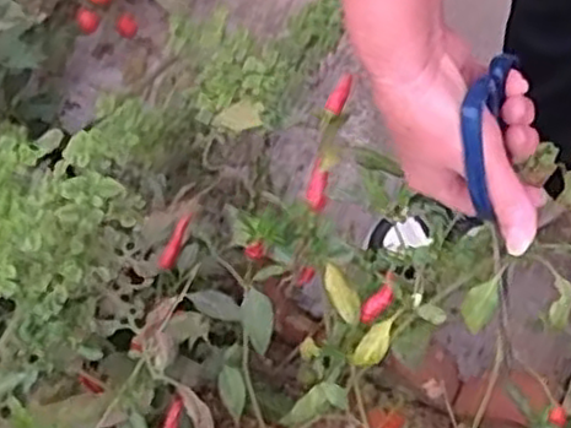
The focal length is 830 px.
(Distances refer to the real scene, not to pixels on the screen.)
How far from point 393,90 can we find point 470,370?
19.82 inches

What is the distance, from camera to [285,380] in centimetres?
85.3

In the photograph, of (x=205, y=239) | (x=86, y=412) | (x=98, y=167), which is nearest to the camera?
(x=98, y=167)

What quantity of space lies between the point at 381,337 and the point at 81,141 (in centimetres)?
19.2

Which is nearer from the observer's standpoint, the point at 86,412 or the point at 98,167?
the point at 98,167

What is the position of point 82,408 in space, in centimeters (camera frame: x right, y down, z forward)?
(-11.7, 11.3, 49.2)

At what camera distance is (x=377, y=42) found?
37.0 cm

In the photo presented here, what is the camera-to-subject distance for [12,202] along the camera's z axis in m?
0.538

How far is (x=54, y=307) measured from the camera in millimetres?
440

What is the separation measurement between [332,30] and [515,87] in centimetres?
51.4

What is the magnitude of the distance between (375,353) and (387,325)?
0.66 inches

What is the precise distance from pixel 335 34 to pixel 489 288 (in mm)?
524

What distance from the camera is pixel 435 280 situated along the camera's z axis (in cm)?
47.7

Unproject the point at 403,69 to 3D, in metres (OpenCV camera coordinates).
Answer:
(0.054, -0.066, 0.375)

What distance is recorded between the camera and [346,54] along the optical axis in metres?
1.004

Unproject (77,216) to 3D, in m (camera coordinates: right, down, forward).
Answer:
(-0.107, 0.001, 0.434)

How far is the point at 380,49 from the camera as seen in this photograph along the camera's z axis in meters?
0.372

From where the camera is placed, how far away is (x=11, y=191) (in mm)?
539

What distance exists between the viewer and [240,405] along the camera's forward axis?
1.750 feet

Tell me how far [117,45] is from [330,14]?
0.296 m

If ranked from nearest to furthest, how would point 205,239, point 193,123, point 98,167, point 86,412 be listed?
point 98,167 < point 86,412 < point 205,239 < point 193,123

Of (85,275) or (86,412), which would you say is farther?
(86,412)
